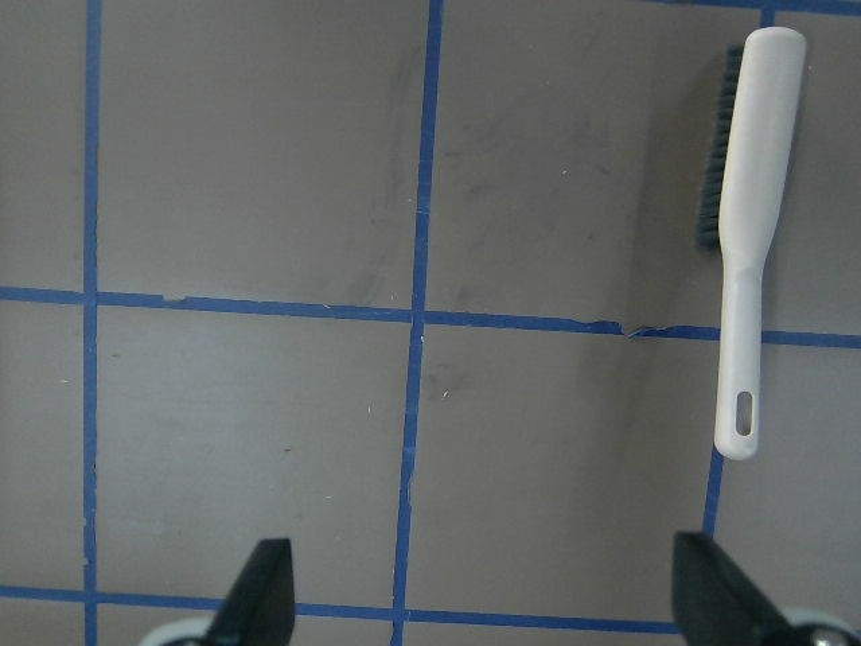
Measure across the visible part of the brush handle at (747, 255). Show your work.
Actual size ≈ 26.9 cm
Endpoints: (723, 454), (775, 27)
Apparent size = √((775 − 723)² + (454 − 27)²) = 430 px
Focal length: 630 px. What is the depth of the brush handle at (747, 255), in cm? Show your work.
Distance from the camera = focal length × actual size / apparent size = 630 × 26.9 / 430 = 39.4 cm
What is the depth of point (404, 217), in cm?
45.4
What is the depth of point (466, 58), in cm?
43.9
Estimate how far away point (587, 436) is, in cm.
47.4
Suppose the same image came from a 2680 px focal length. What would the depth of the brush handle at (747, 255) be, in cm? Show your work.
Distance from the camera = focal length × actual size / apparent size = 2680 × 26.9 / 430 = 167.7 cm
